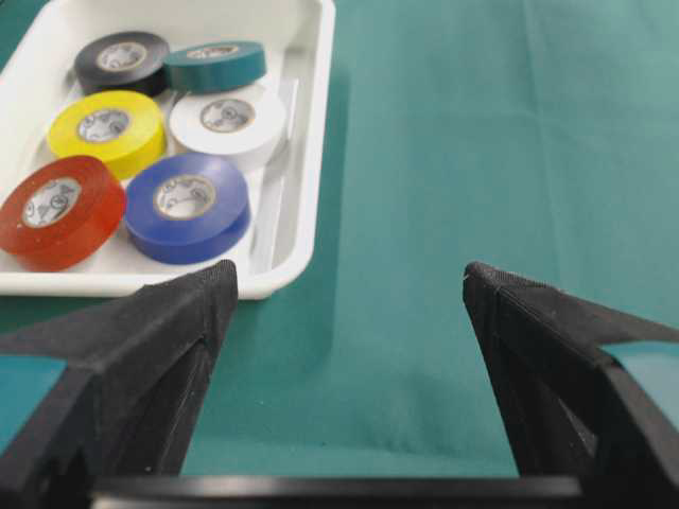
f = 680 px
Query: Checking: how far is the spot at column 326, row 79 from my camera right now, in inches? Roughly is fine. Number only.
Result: 18
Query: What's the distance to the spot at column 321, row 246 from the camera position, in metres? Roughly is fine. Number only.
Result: 0.41
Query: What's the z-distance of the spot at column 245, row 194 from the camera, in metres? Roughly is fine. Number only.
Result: 0.41
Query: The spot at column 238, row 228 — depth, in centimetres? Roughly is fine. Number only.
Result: 40
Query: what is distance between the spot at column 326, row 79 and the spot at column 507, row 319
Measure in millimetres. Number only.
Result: 342
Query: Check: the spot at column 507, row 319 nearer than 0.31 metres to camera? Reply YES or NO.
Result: YES
